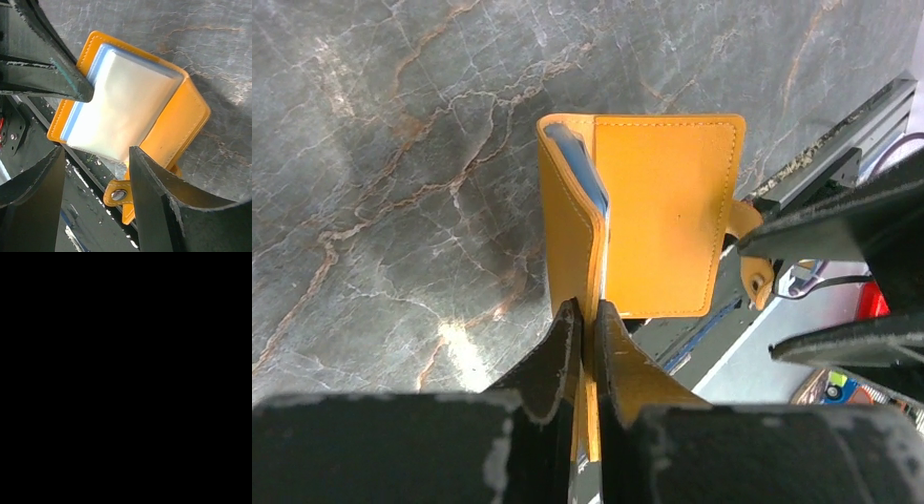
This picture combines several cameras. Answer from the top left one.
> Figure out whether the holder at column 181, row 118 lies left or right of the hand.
right
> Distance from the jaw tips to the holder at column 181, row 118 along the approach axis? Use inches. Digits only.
1.4
